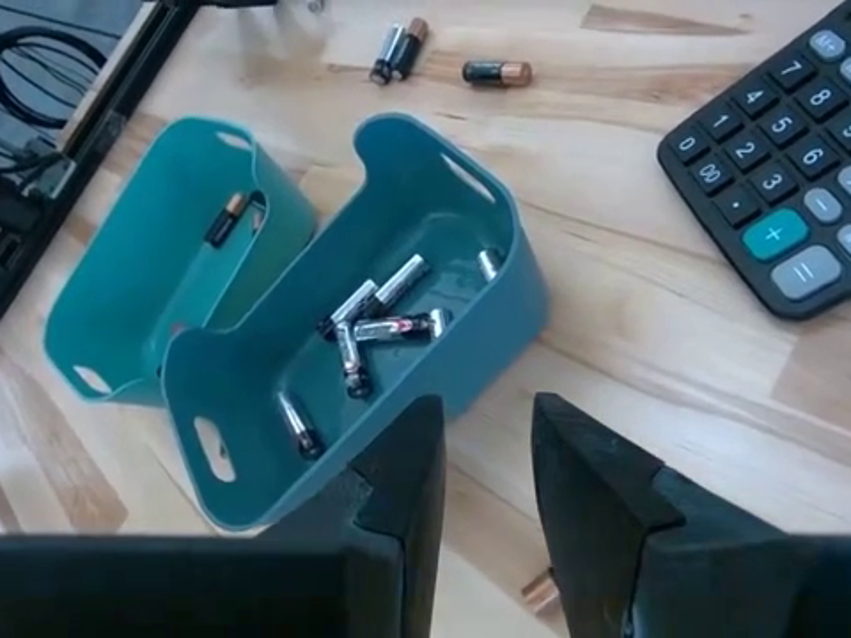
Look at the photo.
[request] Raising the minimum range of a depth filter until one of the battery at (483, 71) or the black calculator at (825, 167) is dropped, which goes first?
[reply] the black calculator
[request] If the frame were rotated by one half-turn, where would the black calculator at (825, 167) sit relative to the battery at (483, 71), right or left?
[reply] left
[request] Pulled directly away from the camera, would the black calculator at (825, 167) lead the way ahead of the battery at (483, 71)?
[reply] no
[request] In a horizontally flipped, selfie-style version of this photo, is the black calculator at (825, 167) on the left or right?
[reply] left
